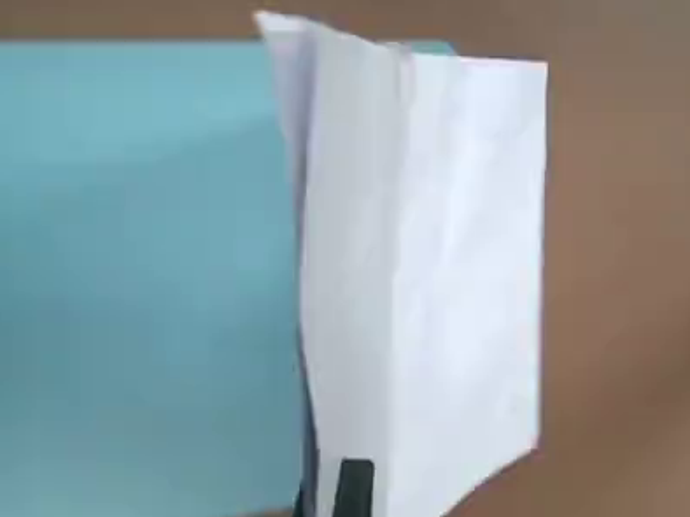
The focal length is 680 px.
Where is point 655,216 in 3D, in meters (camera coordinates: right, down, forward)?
(0.175, -0.024, 0.373)

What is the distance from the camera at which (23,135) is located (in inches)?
10.80

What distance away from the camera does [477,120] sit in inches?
11.40

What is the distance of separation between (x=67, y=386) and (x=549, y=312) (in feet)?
0.79

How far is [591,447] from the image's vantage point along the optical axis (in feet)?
1.28

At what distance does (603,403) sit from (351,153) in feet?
0.96

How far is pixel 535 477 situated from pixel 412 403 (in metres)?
0.17

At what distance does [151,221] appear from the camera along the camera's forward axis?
29.4cm

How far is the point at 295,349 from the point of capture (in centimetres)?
32.4

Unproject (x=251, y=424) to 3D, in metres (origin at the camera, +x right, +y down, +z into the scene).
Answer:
(-0.044, 0.079, 0.323)

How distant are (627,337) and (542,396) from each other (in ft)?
0.21

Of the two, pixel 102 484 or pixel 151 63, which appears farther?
pixel 102 484

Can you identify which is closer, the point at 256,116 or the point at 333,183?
the point at 333,183

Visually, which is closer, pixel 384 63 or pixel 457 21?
pixel 384 63

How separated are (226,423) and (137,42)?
0.17 m

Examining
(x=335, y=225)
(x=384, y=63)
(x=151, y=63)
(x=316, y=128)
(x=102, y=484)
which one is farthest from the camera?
(x=102, y=484)

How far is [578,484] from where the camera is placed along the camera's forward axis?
0.39 metres

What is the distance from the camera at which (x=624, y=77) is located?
0.35m

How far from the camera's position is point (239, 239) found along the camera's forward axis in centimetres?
30.6

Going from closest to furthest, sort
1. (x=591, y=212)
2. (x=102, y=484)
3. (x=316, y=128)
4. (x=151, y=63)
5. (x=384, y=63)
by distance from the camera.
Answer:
(x=316, y=128), (x=384, y=63), (x=151, y=63), (x=102, y=484), (x=591, y=212)

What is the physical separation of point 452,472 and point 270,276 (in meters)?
0.12

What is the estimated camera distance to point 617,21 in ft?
1.13

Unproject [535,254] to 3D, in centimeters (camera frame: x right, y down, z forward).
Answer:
(8.9, -0.2, 31.3)
